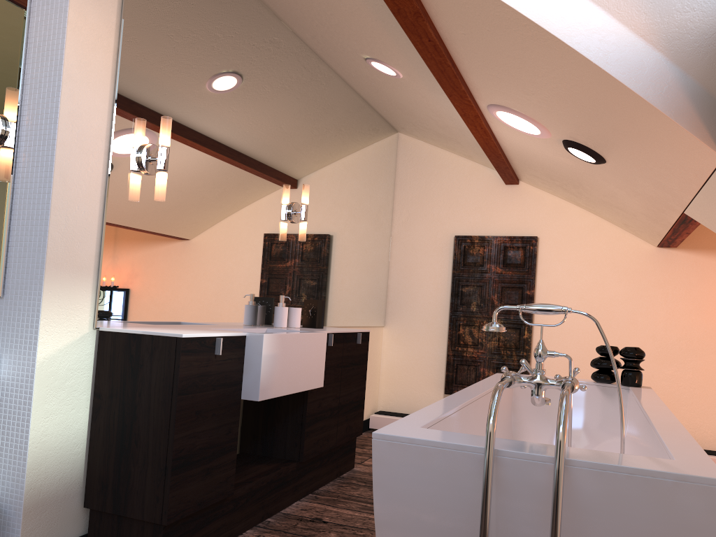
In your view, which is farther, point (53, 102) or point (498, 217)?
point (498, 217)

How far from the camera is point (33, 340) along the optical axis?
2018 millimetres

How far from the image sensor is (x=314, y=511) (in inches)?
117

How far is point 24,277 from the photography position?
2.05m

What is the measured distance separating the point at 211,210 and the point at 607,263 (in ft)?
10.2

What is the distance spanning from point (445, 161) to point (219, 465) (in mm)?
3512

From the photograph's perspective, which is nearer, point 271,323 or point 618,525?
point 618,525

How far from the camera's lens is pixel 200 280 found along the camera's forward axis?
9.13 feet

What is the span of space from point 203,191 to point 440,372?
9.42 feet

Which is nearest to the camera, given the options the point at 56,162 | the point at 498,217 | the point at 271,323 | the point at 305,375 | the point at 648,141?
the point at 56,162

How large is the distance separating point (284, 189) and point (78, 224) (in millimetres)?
1481

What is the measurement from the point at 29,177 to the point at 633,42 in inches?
80.8

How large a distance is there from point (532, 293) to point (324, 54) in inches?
92.1

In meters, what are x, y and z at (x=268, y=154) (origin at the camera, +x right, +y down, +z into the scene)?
(-0.48, -0.74, 3.30)

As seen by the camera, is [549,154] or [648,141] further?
[549,154]

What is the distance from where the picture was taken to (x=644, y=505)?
4.53 feet

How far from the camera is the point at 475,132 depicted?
3604 millimetres

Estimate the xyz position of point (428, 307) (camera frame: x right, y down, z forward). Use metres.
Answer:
(0.58, 0.12, 5.11)

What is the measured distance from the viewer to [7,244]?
6.81 feet

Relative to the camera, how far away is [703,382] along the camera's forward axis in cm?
436

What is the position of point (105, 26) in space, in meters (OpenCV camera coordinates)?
(-0.91, -0.96, 2.24)

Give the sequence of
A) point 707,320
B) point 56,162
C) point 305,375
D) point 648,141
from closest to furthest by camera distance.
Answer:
point 56,162, point 648,141, point 305,375, point 707,320

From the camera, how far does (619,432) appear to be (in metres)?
3.19
